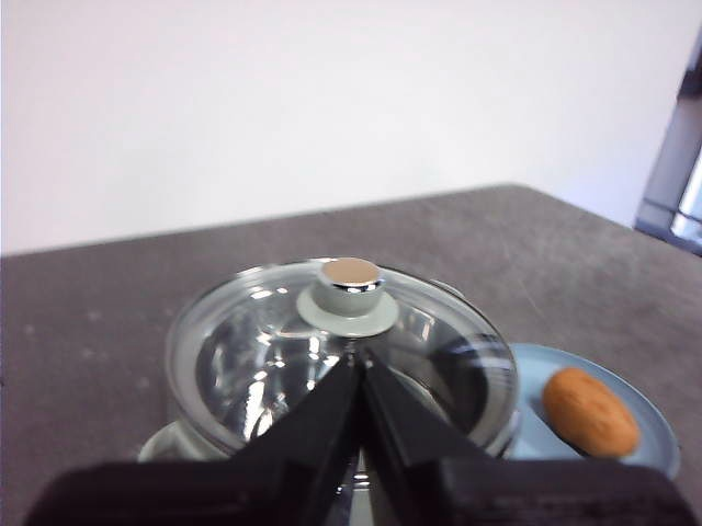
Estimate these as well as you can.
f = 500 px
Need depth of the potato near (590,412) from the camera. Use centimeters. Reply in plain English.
I'd estimate 44.3 cm.
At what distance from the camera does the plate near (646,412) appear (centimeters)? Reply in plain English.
49.6 cm from the camera.
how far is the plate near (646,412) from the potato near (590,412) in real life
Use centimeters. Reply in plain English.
The distance is about 9.7 cm.
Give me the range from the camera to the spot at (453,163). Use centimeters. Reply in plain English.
About 109.7 cm from the camera.
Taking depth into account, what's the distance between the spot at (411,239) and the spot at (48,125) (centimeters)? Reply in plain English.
Around 55.7 cm.
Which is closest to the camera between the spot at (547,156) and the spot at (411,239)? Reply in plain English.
The spot at (411,239) is in front.
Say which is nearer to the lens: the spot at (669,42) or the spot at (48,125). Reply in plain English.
The spot at (48,125) is in front.
